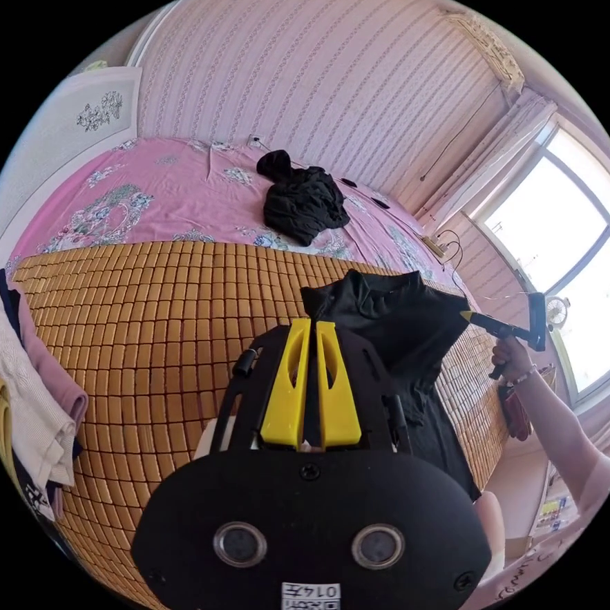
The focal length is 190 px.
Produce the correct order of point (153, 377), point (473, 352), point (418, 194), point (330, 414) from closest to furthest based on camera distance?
point (330, 414)
point (153, 377)
point (473, 352)
point (418, 194)

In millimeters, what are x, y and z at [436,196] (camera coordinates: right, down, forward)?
(1362, -1178, 1581)

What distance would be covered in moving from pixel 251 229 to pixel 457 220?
2.11m

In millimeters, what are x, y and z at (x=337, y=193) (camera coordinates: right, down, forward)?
(152, -549, 865)

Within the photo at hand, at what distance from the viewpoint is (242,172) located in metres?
0.74

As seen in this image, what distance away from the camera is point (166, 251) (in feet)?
1.18

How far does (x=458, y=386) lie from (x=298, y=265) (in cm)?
62.8

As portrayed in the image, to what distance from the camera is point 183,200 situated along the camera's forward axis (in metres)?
0.48

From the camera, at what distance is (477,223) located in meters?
1.39

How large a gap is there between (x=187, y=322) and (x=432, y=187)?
7.753 ft

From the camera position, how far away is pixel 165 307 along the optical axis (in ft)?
0.96

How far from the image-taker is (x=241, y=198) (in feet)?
1.95

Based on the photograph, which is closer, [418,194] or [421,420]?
[421,420]

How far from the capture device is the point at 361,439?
57mm

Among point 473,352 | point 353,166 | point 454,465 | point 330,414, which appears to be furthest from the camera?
point 353,166

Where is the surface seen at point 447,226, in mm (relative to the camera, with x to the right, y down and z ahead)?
(1463, -847, 1605)

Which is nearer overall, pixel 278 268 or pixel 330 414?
pixel 330 414

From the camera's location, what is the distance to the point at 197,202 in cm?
50.1

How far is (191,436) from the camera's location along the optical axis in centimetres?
20.0

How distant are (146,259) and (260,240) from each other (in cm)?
27.9

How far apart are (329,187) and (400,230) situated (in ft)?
1.77

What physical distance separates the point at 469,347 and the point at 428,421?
517mm

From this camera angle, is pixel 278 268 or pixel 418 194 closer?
pixel 278 268
